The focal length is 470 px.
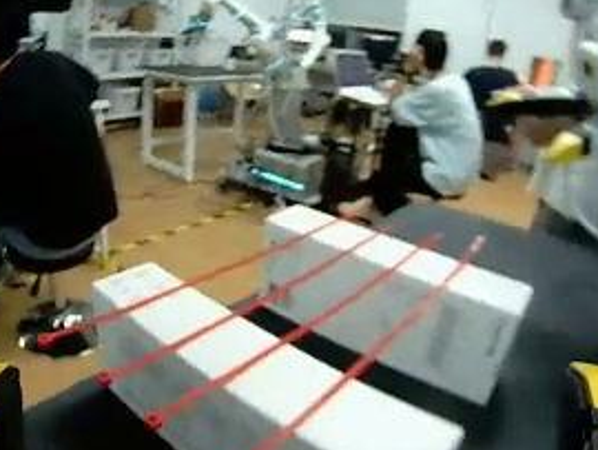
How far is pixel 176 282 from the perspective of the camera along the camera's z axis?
36.4cm

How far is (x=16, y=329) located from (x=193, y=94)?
197.8 cm

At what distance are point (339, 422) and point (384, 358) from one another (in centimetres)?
22.4

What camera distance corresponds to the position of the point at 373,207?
2.62 metres

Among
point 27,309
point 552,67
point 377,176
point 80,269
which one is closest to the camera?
point 27,309

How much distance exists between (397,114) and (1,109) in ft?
5.92

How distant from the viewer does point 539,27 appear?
424.6 centimetres

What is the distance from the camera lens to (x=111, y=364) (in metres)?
0.35

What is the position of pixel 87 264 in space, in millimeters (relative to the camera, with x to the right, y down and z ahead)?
(-984, 205, 2038)

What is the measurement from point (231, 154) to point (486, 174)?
2.35 m

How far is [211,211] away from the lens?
2.79 metres

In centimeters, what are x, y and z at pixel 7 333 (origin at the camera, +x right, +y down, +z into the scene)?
(-108.9, 44.0, 149.8)

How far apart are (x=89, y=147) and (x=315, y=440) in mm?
1299

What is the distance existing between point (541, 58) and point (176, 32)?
387.6 cm

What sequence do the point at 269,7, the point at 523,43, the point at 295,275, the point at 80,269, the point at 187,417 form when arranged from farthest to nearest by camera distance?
the point at 269,7
the point at 523,43
the point at 80,269
the point at 295,275
the point at 187,417

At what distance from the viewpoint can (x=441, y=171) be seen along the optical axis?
2.25 metres

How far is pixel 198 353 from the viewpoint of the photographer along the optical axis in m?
0.29

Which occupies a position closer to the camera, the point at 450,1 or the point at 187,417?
the point at 187,417

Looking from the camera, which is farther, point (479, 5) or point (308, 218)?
point (479, 5)

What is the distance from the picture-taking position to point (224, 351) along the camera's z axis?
29.5cm

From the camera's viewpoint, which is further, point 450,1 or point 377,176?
point 450,1

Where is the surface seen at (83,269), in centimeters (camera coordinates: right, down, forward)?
(-98.6, 22.3, 199.3)

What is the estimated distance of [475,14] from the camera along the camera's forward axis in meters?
4.65
